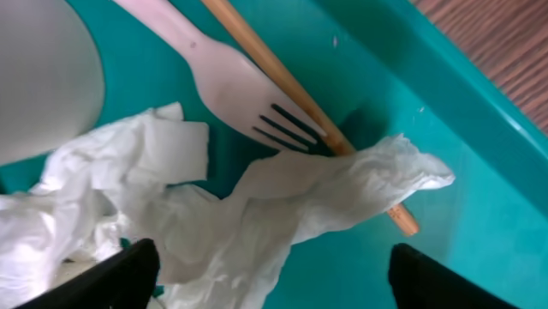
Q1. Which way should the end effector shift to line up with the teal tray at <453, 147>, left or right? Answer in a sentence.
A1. To reach the teal tray at <453, 147>, the hand has to go right.

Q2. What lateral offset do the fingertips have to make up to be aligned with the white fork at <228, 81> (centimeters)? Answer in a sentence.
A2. The side-to-side move that centers the gripper on the white fork at <228, 81> is 1.6 cm to the left.

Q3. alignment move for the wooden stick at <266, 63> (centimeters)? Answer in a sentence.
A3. You point straight at the wooden stick at <266, 63> after moving 0.2 cm to the left and 5.7 cm up.

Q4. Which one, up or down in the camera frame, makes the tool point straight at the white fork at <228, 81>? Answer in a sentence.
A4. To be aimed dead at the white fork at <228, 81>, I should move in my camera view up.

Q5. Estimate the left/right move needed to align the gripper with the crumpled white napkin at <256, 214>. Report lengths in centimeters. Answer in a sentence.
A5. In the left-right direction, the crumpled white napkin at <256, 214> is displaced from the claw by 0.6 cm to the left.

